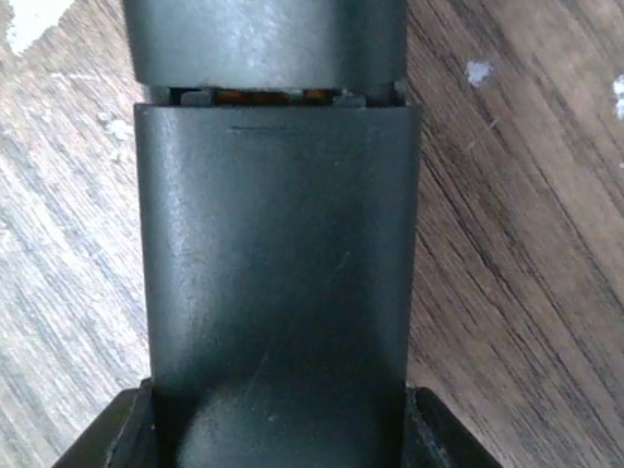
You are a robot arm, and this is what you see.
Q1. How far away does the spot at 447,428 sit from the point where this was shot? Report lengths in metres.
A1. 0.077 m

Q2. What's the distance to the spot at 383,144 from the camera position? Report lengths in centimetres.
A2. 7.8 cm

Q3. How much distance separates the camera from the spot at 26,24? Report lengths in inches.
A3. 4.6 in

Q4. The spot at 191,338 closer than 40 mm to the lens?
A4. No

